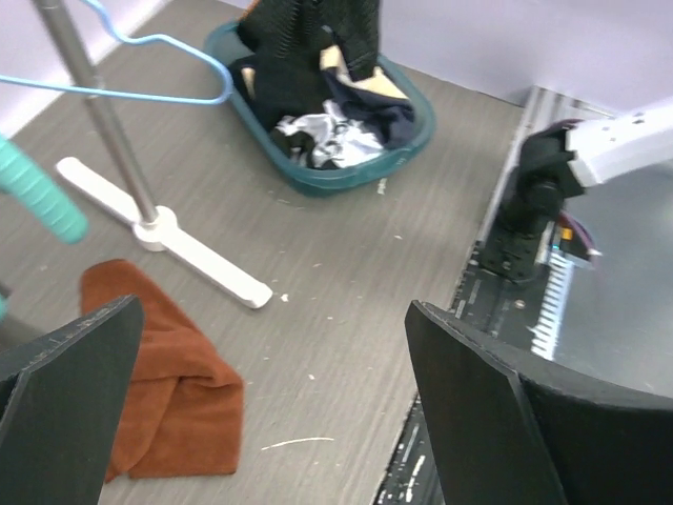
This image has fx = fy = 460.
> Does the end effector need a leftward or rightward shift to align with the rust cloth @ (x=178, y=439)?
Going by the photo, left.
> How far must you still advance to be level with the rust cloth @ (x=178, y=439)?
The rust cloth @ (x=178, y=439): 7.6 centimeters.
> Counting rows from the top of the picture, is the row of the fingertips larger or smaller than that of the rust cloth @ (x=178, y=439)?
The row number is smaller for the fingertips.
